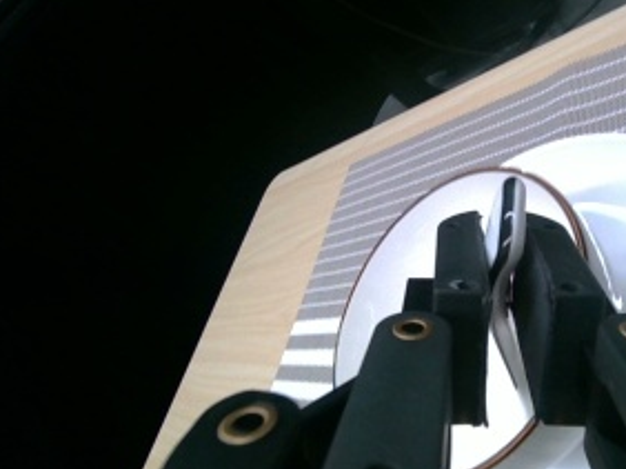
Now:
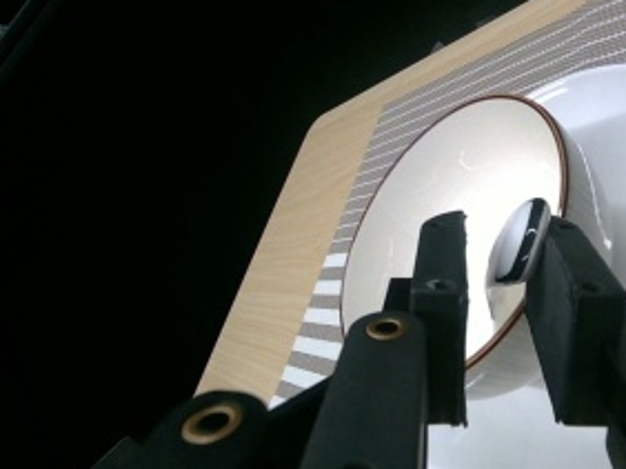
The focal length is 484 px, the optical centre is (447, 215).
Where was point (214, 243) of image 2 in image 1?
[154, 305]
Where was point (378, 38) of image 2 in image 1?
[330, 92]
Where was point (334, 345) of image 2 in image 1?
hidden
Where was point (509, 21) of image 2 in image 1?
[479, 85]
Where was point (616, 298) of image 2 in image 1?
on the gripper
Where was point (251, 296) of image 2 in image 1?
[206, 368]
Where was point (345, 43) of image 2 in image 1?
[297, 96]
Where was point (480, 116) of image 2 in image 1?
[478, 187]
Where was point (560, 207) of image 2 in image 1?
hidden
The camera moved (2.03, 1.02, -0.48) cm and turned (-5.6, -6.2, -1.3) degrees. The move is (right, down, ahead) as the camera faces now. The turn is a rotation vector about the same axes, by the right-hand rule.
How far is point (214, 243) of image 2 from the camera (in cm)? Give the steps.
In image 1: (154, 305)
Lens distortion: small
Without the rotation = (154, 305) rotated by (5.6, 6.2, 1.3) degrees = (223, 247)
Shift in x = 223 − 214 = 9 px, too small to triangulate
Depth by eye ≈ 107.1 cm
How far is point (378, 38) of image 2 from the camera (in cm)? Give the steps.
In image 1: (330, 92)
Lens distortion: small
Without the rotation = (330, 92) rotated by (5.6, 6.2, 1.3) degrees = (385, 41)
Shift in x = 385 − 378 = 7 px, too small to triangulate
Depth by eye ≈ 141.5 cm
